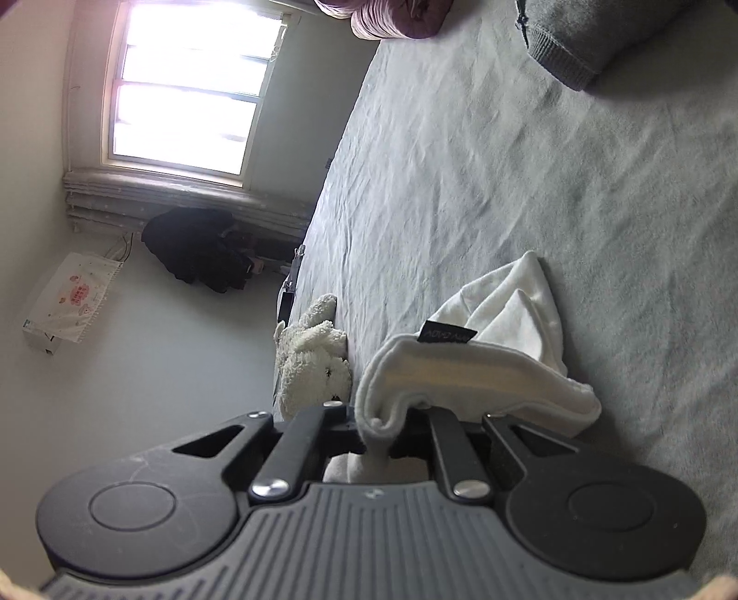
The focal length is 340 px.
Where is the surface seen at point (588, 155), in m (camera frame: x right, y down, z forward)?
(0.141, -0.098, 0.175)

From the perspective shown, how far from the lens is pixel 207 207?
7.737 feet

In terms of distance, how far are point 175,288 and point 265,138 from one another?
1340mm

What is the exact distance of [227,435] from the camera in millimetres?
78

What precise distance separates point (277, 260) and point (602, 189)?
275.7 centimetres

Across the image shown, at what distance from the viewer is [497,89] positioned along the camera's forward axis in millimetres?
284

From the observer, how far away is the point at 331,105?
203.7cm

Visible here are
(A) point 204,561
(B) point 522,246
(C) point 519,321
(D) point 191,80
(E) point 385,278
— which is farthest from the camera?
(D) point 191,80

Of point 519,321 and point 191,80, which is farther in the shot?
point 191,80

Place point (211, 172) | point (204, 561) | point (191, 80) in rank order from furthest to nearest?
point (211, 172) → point (191, 80) → point (204, 561)

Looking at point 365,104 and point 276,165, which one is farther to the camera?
point 276,165

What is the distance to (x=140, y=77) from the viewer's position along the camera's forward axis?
172.0cm

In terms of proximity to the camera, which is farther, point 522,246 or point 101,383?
point 101,383

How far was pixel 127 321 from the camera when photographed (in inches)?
79.90

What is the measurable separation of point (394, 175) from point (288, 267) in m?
2.328

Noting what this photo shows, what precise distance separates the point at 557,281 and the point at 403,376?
148 mm

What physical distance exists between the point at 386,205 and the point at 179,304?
232.5cm

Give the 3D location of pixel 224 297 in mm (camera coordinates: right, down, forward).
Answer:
(-1161, -66, 2539)

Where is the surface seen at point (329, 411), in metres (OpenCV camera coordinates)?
(-0.012, 0.031, 0.098)

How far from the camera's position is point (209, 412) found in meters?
1.940

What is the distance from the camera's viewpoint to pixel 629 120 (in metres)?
0.140

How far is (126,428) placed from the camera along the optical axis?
5.263 feet

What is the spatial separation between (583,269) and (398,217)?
0.343m
